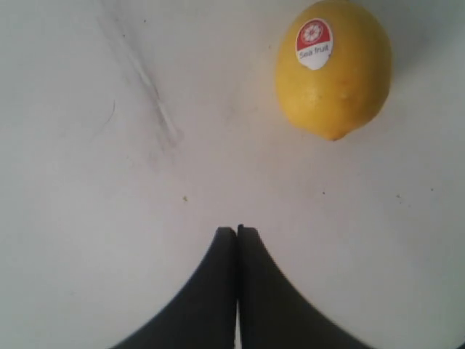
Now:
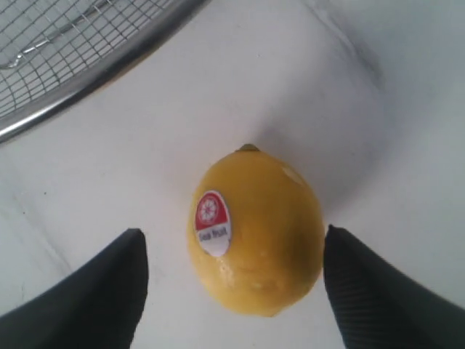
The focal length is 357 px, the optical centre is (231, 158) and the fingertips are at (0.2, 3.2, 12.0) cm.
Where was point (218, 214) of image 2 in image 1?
[322, 35]
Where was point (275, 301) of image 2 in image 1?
[351, 117]
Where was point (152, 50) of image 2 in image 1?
out of view
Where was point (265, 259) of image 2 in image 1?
[355, 74]
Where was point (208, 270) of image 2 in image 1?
[298, 88]
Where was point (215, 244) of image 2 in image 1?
[315, 59]
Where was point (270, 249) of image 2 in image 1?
[360, 68]
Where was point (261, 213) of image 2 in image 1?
[358, 38]
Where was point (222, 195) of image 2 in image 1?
[326, 21]
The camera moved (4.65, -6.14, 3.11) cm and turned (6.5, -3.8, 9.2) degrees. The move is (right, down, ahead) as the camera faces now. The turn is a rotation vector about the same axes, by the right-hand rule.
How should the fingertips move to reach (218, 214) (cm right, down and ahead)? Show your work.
Same point in image 1: (322, 35)
Lens distortion: small
Corrected for the turn = (322, 35) rotated by (-6.5, 3.8, -9.2) degrees = (327, 63)
Shift in y = 63 - 214 = -151 px
Pixels from centre = 63 - 158 = -95 px
Depth = (focal length * move down - pixels from centre * move ahead) / shift = (357 * (-6.14) - (-95) * 3.11) / (-151) = (-2191.98 - (-295.45)) / (-151) = -1896.53 / (-151) = 12.6 cm
Right of the camera = (x - centre x) * depth / focal length = (218 - 231) * 12.6 / 357 = -0.5 cm
Down from the camera = (y - centre y) * depth / focal length = (214 - 158) * 12.6 / 357 = 2.0 cm
Offset = (right, down, depth) - fingertips = (-0.5, 2.0, 12.6) - (0.2, 3.2, 12.0) = (-0.7, -1.2, 0.6) cm
Between the fingers? maybe
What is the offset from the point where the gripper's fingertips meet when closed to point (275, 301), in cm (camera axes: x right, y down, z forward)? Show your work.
Same point in image 1: (351, 117)
Lens distortion: small
Corrected for the turn = (351, 117) rotated by (-6.5, 3.8, -9.2) degrees = (372, 136)
Shift in y = 136 - 301 = -165 px
Pixels from centre = 136 - 158 = -22 px
Depth = (focal length * move down - pixels from centre * move ahead) / shift = (357 * (-6.14) - (-22) * 3.11) / (-165) = (-2191.98 - (-68.42)) / (-165) = -2123.56 / (-165) = 12.9 cm
Right of the camera = (x - centre x) * depth / focal length = (275 - 231) * 12.9 / 357 = 1.6 cm
Down from the camera = (y - centre y) * depth / focal length = (301 - 158) * 12.9 / 357 = 5.2 cm
Offset = (right, down, depth) - fingertips = (1.6, 5.2, 12.9) - (0.2, 3.2, 12.0) = (1.4, 2.0, 0.9) cm
Between the fingers? no
